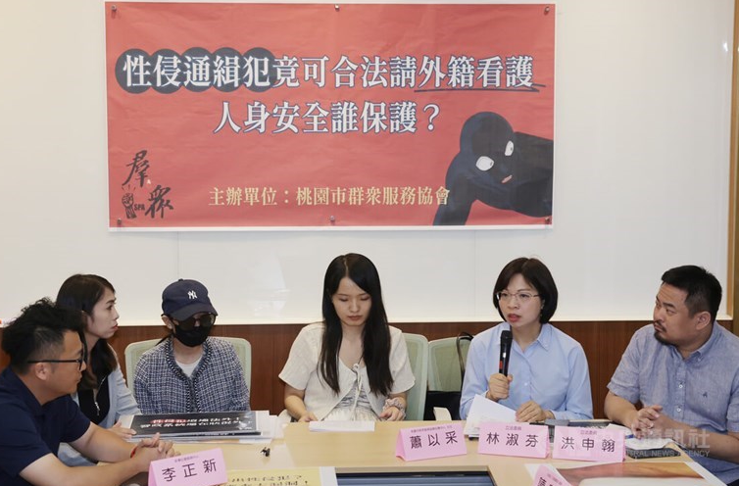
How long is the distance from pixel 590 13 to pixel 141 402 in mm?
3099

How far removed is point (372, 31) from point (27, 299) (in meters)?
2.38

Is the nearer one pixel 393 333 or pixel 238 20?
pixel 393 333

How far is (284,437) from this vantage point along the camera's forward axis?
8.60 feet

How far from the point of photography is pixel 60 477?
2.10 metres

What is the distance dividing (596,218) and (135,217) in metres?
2.56

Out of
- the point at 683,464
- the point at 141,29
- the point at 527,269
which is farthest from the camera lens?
the point at 141,29

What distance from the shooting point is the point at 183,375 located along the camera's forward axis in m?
3.06

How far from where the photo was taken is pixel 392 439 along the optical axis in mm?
2592

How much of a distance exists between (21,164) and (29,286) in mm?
663

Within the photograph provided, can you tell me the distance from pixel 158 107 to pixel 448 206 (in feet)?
5.45

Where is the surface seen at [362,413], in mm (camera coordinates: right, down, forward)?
(-30, 705, 3182)

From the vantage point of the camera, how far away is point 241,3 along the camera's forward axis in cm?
411

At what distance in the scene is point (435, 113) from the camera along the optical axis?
423cm

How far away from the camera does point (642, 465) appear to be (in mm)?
2357

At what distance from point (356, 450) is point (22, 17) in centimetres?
304

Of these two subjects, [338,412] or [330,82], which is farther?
[330,82]

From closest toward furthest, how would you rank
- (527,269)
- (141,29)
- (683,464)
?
(683,464) → (527,269) → (141,29)

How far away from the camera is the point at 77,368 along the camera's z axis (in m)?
2.24

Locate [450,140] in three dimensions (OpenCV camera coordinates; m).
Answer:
(0.45, -0.56, 4.25)

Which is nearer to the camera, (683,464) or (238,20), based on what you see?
(683,464)

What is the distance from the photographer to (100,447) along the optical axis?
2.42 metres

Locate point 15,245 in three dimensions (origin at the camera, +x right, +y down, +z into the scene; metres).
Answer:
(-1.92, 0.01, 4.16)
